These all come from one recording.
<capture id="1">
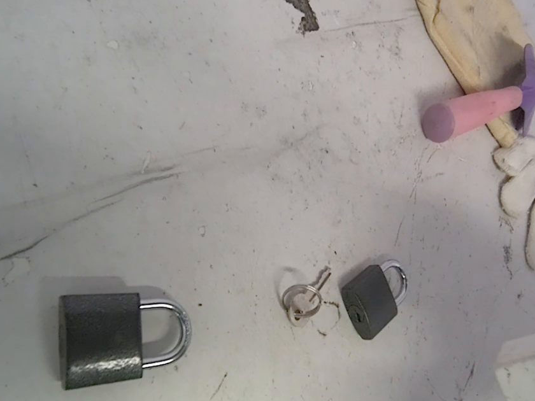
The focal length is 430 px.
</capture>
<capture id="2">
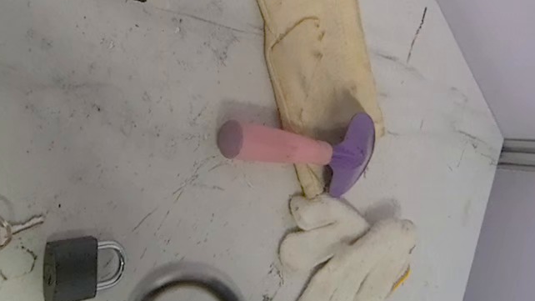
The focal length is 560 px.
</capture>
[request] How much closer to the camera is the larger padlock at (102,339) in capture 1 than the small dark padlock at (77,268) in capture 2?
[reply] 15.0 cm
